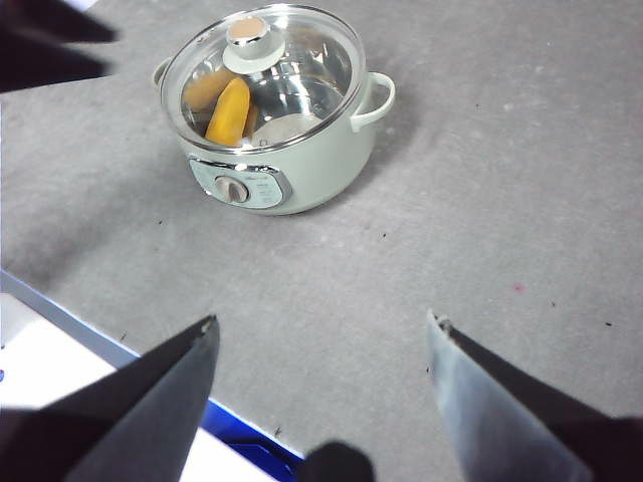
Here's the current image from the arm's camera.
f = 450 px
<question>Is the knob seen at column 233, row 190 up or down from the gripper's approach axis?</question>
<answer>Down.</answer>
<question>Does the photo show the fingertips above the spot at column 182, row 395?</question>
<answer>Yes.</answer>
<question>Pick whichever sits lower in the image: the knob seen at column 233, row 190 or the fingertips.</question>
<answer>The fingertips.</answer>
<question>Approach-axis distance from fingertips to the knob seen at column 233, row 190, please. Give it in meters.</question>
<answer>0.370 m.</answer>
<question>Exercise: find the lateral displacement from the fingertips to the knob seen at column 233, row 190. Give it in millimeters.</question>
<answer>105 mm to the left.</answer>
